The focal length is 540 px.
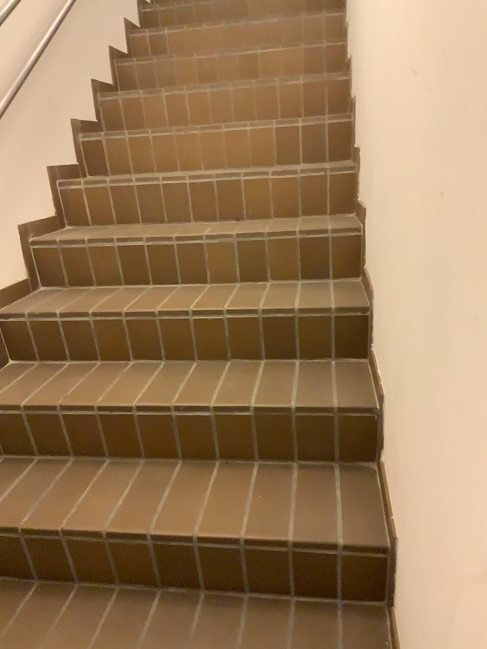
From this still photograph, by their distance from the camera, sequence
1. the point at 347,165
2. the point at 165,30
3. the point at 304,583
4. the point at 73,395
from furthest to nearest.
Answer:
1. the point at 165,30
2. the point at 347,165
3. the point at 73,395
4. the point at 304,583

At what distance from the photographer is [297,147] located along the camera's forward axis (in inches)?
87.1

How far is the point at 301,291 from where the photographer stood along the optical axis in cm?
171

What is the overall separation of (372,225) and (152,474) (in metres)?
0.88

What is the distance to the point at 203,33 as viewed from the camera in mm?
3088

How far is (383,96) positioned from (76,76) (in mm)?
1631

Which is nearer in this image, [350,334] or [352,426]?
[352,426]

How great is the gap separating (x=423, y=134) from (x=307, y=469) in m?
0.93

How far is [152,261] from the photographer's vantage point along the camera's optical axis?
74.5 inches

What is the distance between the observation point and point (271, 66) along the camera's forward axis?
2727 millimetres

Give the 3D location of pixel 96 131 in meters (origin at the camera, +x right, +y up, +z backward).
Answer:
(-0.66, 0.83, -2.42)

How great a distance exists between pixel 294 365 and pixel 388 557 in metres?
0.62

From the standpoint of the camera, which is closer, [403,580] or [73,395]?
[403,580]

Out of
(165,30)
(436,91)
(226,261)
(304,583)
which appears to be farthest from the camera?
(165,30)

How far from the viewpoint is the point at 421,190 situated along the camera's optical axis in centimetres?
77

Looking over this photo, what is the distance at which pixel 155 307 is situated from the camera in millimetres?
1686

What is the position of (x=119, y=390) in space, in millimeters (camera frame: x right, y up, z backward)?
(-350, -208, -1530)

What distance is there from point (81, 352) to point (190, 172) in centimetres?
84

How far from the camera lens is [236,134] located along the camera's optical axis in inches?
90.7

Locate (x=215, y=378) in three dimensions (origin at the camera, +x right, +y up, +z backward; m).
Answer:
(-0.08, -0.18, -1.57)

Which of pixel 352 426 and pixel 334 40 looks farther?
pixel 334 40

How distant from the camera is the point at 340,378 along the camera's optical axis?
1.51 meters

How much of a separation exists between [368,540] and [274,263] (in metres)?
0.96
